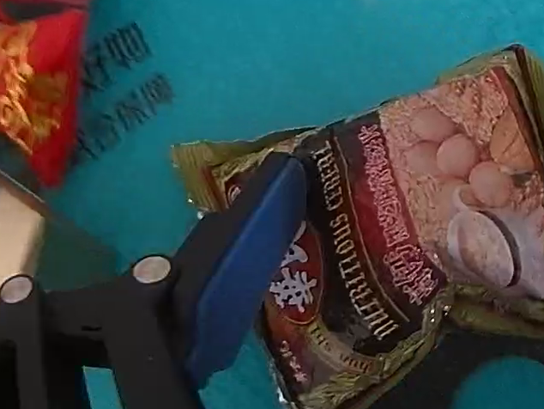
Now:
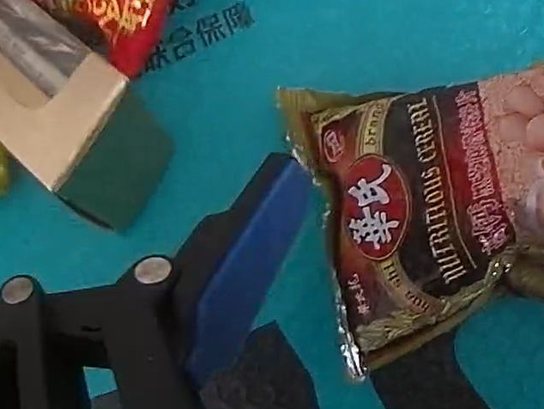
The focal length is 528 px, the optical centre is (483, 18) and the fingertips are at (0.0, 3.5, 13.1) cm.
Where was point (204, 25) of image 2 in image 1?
[124, 107]
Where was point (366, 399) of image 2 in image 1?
out of view
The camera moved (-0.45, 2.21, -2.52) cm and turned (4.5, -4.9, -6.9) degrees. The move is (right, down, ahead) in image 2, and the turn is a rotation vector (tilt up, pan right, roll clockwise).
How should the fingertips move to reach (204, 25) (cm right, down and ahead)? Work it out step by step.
Match in image 1: (124, 107)
Lens distortion: large, but it mostly cancels out here
Without the rotation = (124, 107) rotated by (-4.5, 4.9, 6.9) degrees = (172, 105)
Parallax in y = 105 − 25 = 80 px
Pixels from centre = 105 − 18 = 87 px
Depth = (focal length × move down − pixels from centre × move ahead) / parallax = (528 × 2.21 − 87 × (-2.52)) / 80 = (1166.88 − (-219.24)) / 80 = 1386.12 / 80 = 17.3 cm
Right of the camera ≈ -10.1 cm
Down from the camera ≈ 0.2 cm
From the fingertips = (right, down, depth) − fingertips = (-10.1, 0.2, 17.3) − (0.0, 3.5, 13.1) = (-10.1, -3.3, 4.2) cm
Would the fingertips close on that exact spot? no
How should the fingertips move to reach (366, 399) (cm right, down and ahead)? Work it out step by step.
Match in image 1: out of view, so can't triangulate
Depth ≈ 11.5 cm
Right of the camera ≈ -3.2 cm
Down from the camera ≈ 10.5 cm
From the fingertips = (right, down, depth) − fingertips = (-3.2, 10.5, 11.5) − (0.0, 3.5, 13.1) = (-3.2, 7.0, -1.6) cm
Would the fingertips close on that exact spot? no
